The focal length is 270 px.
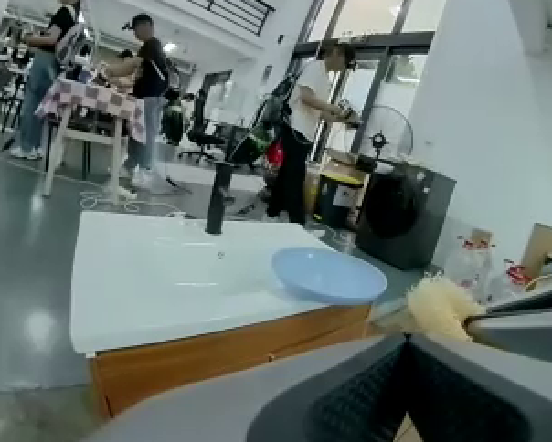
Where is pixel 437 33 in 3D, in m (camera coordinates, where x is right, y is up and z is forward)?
(1.643, 2.201, 2.380)

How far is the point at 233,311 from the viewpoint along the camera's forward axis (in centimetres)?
45.1

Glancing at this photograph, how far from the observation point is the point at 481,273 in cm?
156.8

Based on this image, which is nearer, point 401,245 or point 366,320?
point 366,320

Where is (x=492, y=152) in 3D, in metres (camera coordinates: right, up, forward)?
(1.911, 0.643, 1.928)

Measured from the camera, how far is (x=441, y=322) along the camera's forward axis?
0.128 meters

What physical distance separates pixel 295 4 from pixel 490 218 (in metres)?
5.627

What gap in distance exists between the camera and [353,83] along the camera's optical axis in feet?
12.512

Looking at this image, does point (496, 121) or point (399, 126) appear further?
point (399, 126)

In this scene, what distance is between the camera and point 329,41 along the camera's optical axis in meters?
4.283

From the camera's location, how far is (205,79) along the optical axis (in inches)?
282.93

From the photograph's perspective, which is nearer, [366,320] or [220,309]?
[220,309]

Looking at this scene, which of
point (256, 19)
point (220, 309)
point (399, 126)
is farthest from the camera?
point (256, 19)

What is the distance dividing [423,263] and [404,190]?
0.708 meters

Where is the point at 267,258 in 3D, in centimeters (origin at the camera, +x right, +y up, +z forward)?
(-2.1, -8.9, 69.8)

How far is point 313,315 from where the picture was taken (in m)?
0.519

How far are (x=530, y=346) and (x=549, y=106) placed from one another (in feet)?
8.945

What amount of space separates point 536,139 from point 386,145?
5.387 feet

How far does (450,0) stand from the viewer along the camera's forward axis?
2217mm

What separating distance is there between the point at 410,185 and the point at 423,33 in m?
2.415

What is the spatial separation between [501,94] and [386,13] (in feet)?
8.414

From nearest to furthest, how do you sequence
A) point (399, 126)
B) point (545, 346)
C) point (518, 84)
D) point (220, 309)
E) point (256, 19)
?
1. point (545, 346)
2. point (220, 309)
3. point (518, 84)
4. point (399, 126)
5. point (256, 19)

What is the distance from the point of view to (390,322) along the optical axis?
1418mm
